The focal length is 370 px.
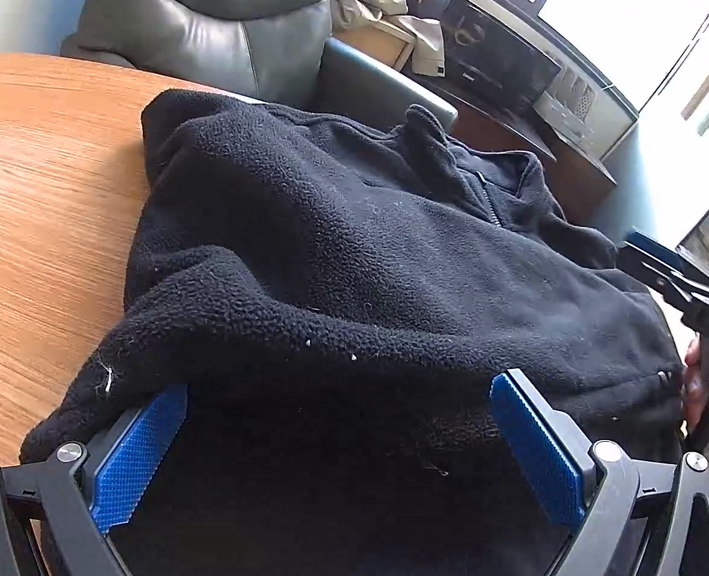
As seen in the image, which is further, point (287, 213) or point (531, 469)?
point (287, 213)

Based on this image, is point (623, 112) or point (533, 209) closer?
point (533, 209)

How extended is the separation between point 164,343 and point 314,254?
72 millimetres

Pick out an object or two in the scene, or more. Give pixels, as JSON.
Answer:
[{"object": "black fleece jacket", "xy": [357, 255]}]

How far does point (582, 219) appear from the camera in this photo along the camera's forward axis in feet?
5.344

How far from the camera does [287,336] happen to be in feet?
0.337

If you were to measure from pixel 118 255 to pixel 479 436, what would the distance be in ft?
0.657

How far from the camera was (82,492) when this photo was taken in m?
0.053

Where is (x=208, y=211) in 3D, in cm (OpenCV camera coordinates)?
(-6.3, -3.3, 15.0)

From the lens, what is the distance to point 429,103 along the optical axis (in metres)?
0.728

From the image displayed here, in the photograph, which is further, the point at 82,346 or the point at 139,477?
the point at 82,346

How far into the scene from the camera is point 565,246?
0.289 meters

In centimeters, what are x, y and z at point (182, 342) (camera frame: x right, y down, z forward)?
(-4.6, 1.5, 9.1)

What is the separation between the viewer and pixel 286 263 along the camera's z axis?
147 millimetres

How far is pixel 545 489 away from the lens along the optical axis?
0.246 ft

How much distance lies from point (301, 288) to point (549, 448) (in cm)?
10.5

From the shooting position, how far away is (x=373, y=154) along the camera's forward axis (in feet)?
0.912

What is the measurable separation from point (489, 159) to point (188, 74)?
53.0 cm
